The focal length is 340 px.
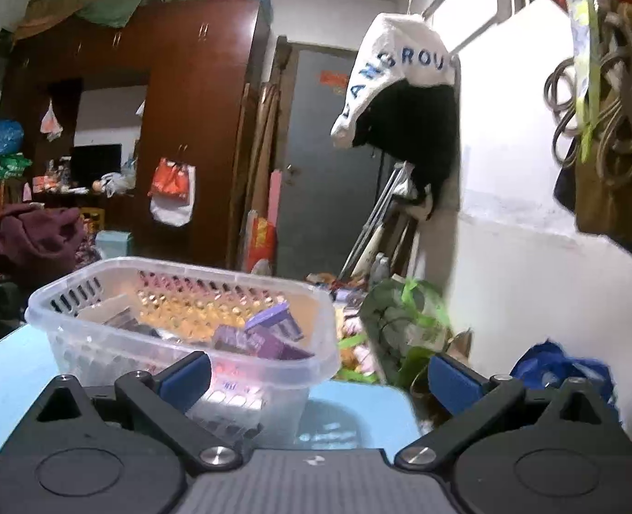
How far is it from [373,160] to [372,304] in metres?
2.00

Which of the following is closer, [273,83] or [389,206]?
[389,206]

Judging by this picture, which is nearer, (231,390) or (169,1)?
(231,390)

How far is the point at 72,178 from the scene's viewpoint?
2537 mm

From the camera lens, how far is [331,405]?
0.39 m

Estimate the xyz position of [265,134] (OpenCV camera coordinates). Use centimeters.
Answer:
(-41.4, -100.4, 266.2)

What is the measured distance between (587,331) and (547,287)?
0.17 m

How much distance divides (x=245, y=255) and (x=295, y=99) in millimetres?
1311

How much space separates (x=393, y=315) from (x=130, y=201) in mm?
2298

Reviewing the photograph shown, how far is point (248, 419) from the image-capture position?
0.832 feet

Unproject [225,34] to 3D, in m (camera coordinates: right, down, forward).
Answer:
(-0.677, -1.678, 2.116)

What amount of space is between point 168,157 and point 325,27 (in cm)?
179.6

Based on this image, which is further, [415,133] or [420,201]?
[420,201]

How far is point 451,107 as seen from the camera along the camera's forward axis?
1.21 m

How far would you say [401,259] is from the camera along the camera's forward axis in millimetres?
1638

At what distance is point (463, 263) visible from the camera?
110.5cm

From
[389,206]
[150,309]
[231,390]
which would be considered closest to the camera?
[231,390]

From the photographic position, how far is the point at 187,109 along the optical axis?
2.25m

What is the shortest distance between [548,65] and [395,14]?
76.0 cm

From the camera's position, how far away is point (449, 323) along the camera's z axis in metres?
1.10

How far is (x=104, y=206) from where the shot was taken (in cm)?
243.0

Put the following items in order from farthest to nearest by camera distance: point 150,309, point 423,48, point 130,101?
point 130,101 > point 423,48 > point 150,309

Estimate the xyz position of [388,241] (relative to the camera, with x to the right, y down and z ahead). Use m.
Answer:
(0.394, -0.085, 1.838)
